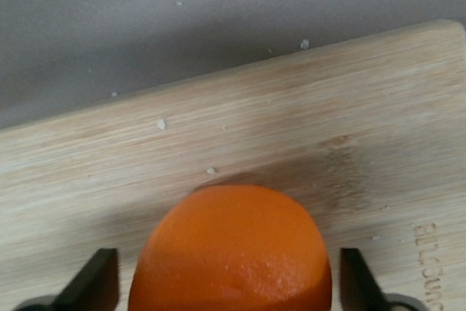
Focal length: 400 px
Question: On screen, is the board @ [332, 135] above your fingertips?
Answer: yes

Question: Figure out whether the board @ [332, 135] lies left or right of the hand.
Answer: right

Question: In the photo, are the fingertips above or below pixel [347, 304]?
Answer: above

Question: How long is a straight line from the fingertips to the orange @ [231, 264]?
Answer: approximately 1.9 in

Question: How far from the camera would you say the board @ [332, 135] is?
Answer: approximately 6.4 in

